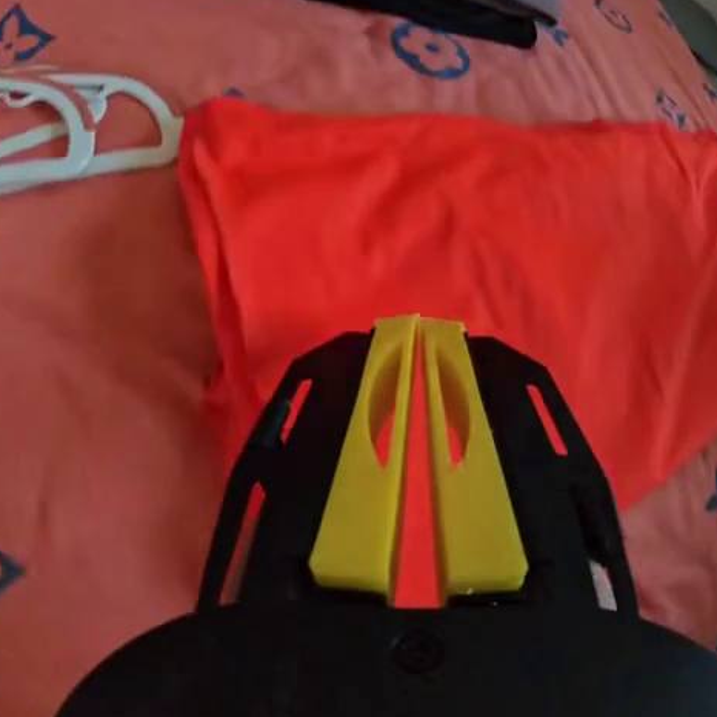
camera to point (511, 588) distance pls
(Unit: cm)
6.2 centimetres
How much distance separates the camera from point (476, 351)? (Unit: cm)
10.6 centimetres
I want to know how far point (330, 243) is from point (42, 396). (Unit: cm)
15.7 centimetres
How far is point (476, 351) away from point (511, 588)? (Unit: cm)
5.9 centimetres
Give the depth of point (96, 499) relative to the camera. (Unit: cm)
17.3 centimetres
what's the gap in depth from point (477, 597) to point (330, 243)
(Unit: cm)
14.1 centimetres
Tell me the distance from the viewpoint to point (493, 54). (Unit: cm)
31.5 centimetres
